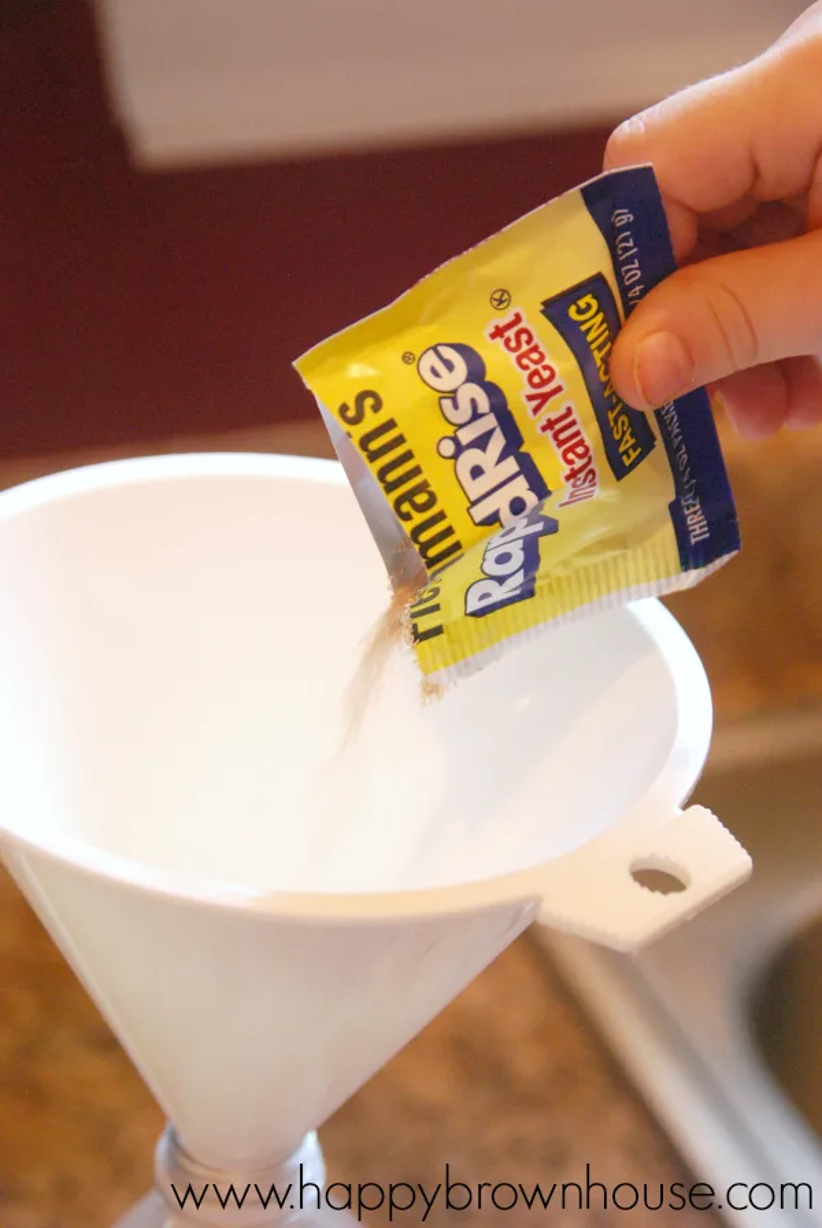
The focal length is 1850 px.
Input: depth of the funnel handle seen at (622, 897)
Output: roughly 11.0 inches
